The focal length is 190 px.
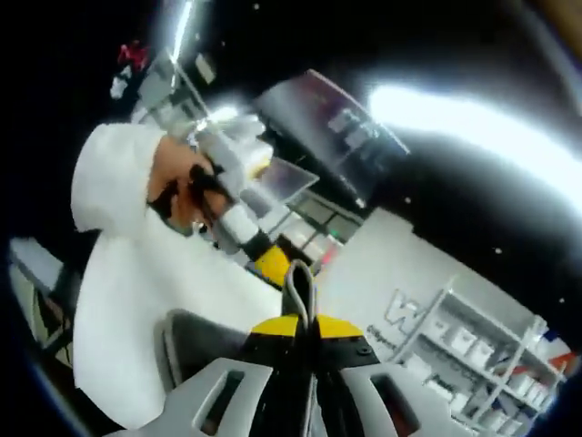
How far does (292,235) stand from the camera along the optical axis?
4.45 metres

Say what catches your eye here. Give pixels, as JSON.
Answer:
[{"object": "white sleeve", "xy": [114, 178]}]

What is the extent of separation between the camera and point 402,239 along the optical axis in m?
2.87

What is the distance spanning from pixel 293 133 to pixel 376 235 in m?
2.76

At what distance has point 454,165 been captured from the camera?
5.316 ft

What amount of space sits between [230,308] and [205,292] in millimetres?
52

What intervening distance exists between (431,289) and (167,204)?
3.08 m

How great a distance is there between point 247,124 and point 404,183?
112.48 inches

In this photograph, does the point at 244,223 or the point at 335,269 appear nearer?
the point at 244,223

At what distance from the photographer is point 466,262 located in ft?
7.23

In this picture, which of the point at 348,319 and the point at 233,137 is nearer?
the point at 233,137

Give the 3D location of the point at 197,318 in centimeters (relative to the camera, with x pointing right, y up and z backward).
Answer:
(-11.6, -10.0, -17.2)

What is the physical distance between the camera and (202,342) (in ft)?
0.47

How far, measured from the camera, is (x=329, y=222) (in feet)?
14.00

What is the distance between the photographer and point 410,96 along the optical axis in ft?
4.62

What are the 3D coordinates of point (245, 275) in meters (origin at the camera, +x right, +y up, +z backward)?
(-0.180, -0.149, -0.565)

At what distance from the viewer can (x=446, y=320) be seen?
1.86 metres

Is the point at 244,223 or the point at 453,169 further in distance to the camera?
the point at 453,169
